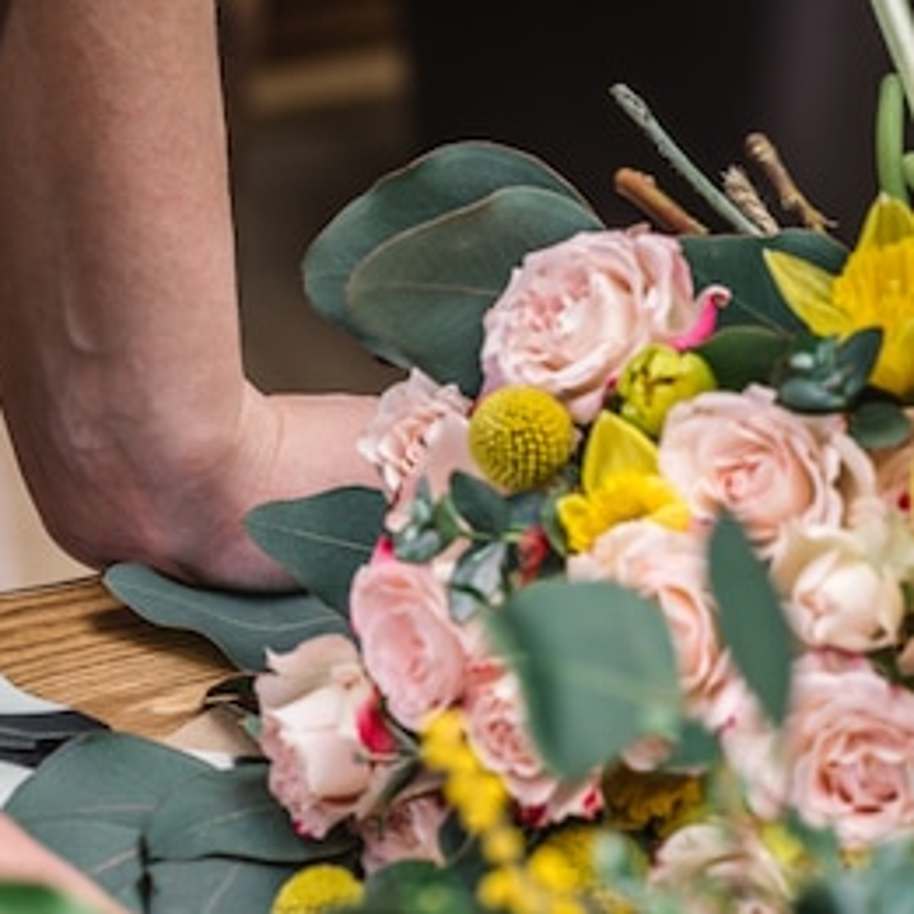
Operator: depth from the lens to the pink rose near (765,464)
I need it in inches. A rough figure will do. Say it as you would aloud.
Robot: Thirty-seven inches
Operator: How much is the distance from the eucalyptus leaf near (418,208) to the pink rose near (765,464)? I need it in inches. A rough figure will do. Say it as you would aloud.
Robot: Six inches
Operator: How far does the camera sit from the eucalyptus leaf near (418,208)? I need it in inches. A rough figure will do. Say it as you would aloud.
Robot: Forty-one inches
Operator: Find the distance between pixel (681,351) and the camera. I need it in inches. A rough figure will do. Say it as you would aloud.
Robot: Thirty-nine inches
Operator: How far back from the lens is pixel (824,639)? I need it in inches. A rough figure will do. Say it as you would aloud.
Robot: Thirty-six inches
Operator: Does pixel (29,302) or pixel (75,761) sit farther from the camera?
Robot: Pixel (29,302)
